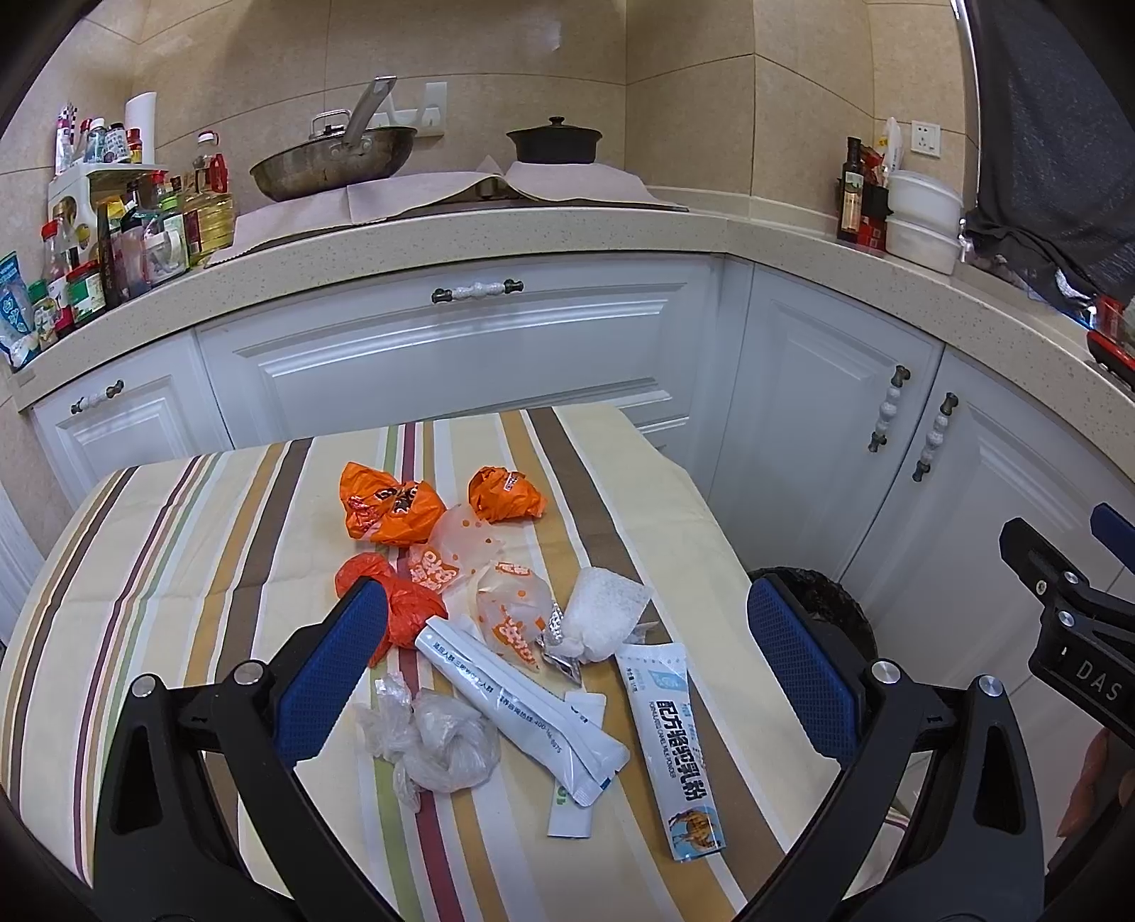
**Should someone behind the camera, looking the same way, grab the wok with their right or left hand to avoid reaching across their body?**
Left.

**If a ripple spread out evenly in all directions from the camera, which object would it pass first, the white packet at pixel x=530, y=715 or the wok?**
The white packet.

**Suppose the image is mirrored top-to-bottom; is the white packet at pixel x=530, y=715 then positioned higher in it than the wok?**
Yes.

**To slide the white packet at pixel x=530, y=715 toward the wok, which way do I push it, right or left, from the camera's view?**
Left.

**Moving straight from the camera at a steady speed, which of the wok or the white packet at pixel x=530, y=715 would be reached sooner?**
The white packet.

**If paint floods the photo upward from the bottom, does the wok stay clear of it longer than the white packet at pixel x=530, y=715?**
Yes.

